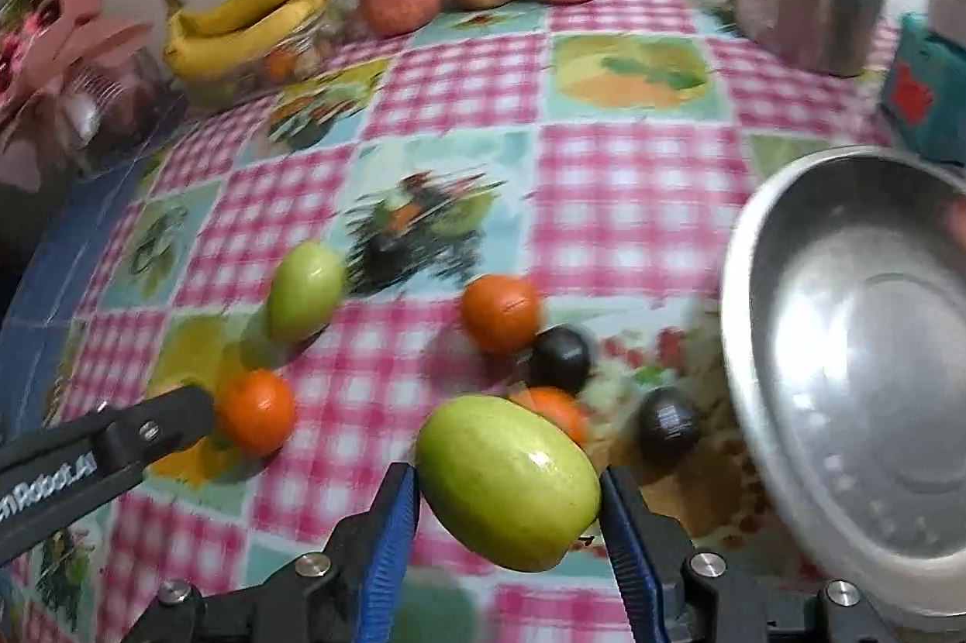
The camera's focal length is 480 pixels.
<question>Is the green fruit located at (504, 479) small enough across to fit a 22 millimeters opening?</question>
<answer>no</answer>
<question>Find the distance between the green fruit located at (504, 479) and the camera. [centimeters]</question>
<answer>10.3 centimeters</answer>
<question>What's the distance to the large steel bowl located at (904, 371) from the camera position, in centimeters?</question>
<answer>16.8 centimeters</answer>
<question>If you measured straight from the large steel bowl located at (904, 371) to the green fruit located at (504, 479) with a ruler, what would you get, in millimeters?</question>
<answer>202 millimeters</answer>
